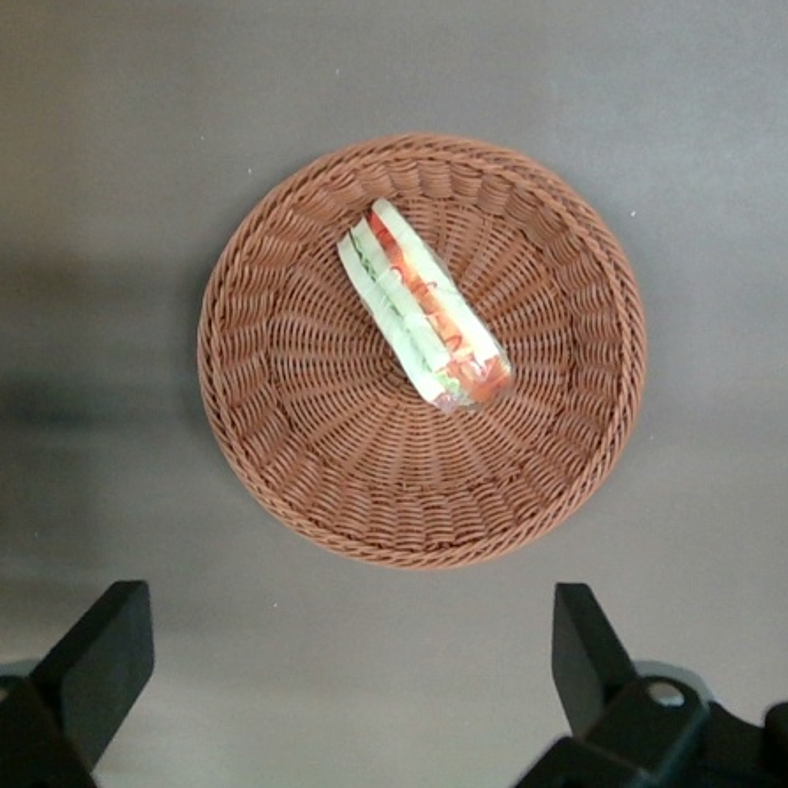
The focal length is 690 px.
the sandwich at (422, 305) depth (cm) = 40.3
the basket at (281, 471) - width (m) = 0.296
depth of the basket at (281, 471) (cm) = 49.3
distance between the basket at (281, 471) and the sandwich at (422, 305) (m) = 0.174
